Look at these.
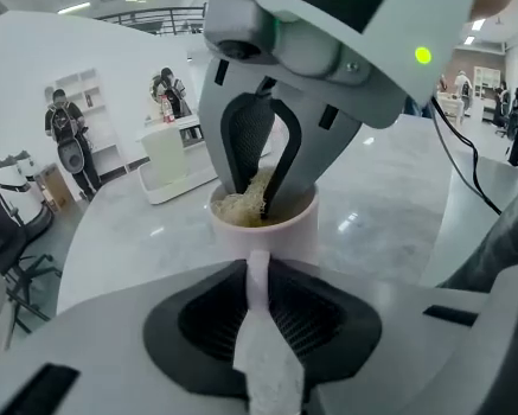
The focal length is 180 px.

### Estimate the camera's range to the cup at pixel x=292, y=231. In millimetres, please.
I'd estimate 101 mm.

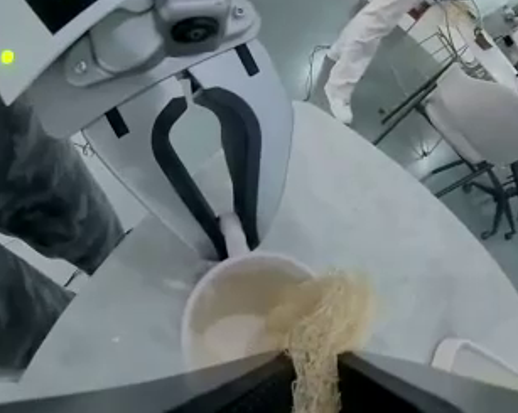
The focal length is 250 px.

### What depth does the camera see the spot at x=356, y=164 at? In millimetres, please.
289 mm or so.

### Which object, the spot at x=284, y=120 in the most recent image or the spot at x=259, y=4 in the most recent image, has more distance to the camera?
The spot at x=259, y=4 in the most recent image is the farther one.

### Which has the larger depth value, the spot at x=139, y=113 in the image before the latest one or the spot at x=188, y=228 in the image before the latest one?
Probably the spot at x=139, y=113 in the image before the latest one.

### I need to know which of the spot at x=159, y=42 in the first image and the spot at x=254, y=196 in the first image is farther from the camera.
The spot at x=159, y=42 in the first image, it's more distant.

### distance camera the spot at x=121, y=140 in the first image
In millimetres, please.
Looks like 2316 mm.

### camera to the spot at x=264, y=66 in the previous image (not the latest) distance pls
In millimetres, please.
Estimated at 86 mm.

